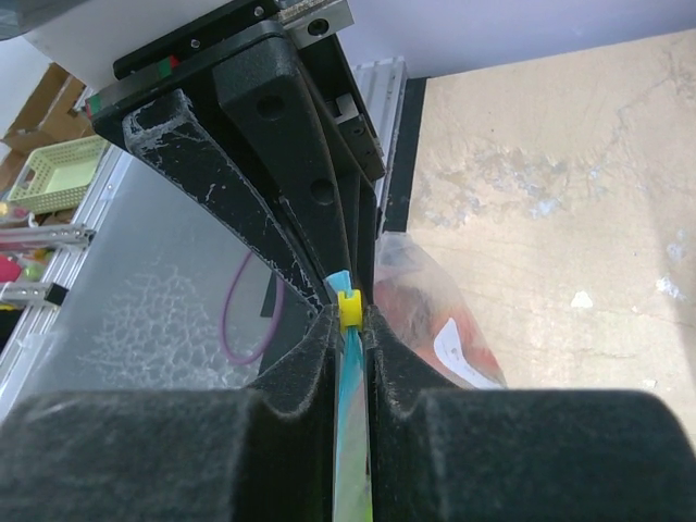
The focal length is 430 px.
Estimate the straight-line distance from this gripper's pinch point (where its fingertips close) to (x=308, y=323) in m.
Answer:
0.338

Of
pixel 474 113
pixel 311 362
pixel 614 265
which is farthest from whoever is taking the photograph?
pixel 474 113

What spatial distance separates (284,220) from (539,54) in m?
0.580

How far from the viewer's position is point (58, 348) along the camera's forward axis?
2.018 ft

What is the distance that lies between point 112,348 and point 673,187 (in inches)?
26.95

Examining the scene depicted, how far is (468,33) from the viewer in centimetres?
57.2

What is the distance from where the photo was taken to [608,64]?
1.647 ft

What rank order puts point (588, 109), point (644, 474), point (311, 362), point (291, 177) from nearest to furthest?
point (644, 474) < point (311, 362) < point (291, 177) < point (588, 109)

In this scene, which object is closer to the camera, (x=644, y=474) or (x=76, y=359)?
(x=644, y=474)

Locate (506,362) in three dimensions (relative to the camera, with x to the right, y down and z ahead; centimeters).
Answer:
(13.9, 8.8, 39.2)

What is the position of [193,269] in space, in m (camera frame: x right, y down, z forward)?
(-0.225, 0.003, 0.590)

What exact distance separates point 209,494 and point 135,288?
26.01 inches

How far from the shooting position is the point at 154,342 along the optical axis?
1.810ft

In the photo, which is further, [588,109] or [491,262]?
[588,109]

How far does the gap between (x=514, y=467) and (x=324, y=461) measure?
42 millimetres

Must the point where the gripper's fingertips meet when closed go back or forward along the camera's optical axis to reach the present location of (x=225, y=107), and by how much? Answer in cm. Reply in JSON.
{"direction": "back", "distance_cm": 4.1}

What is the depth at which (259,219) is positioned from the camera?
0.463ft

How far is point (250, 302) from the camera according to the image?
0.525m

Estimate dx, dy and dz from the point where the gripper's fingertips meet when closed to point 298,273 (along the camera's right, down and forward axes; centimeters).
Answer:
(-1.9, -1.3, 0.6)

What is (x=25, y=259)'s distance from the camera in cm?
76.1

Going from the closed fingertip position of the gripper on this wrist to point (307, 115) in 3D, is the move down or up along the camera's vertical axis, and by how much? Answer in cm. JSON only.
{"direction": "up", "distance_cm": 5.7}

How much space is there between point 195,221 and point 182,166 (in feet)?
1.802

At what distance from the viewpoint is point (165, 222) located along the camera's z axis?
66.0 centimetres

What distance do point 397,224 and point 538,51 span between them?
1.042 ft

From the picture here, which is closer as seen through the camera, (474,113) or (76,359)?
(474,113)

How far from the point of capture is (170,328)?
0.553 m

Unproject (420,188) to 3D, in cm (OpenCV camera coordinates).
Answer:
(7.9, -9.5, 52.1)
